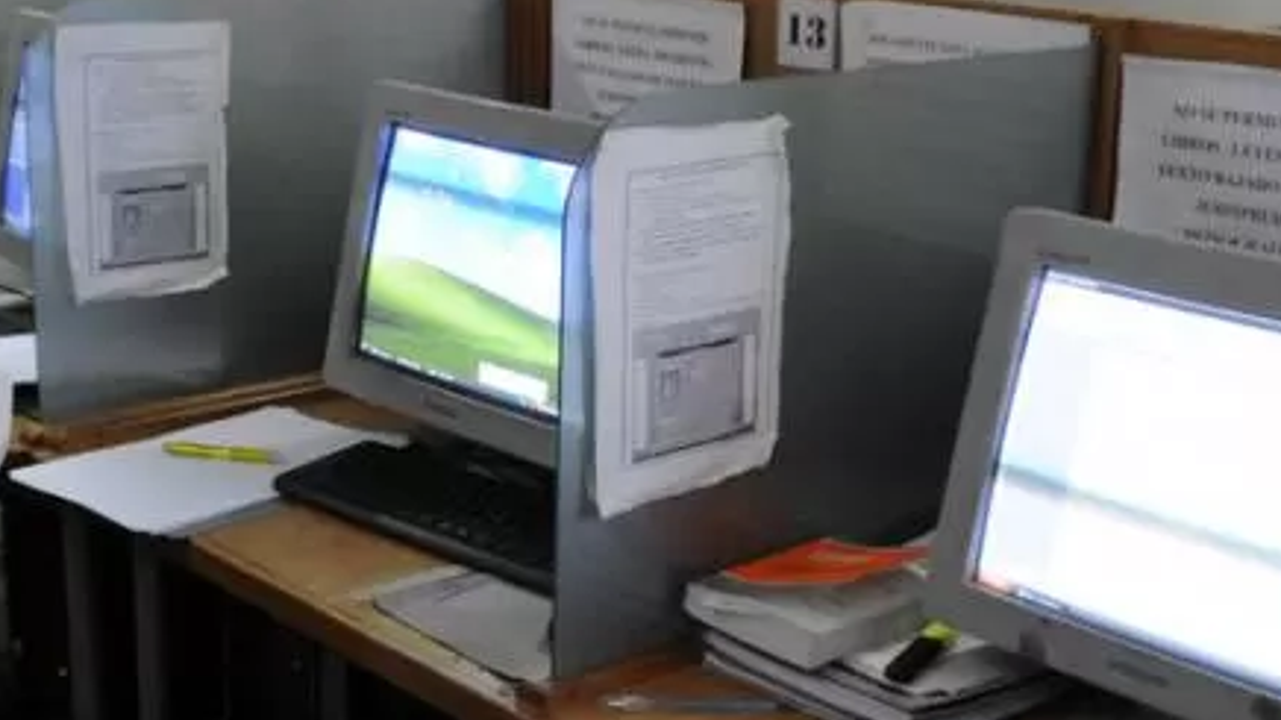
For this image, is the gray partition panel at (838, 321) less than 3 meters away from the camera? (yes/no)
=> Yes
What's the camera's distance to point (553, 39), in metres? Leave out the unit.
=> 2.94
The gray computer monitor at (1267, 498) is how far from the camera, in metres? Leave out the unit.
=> 1.91
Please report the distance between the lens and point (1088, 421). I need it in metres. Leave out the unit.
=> 2.02
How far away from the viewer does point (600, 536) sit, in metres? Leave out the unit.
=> 2.14
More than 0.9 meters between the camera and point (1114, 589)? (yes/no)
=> Yes
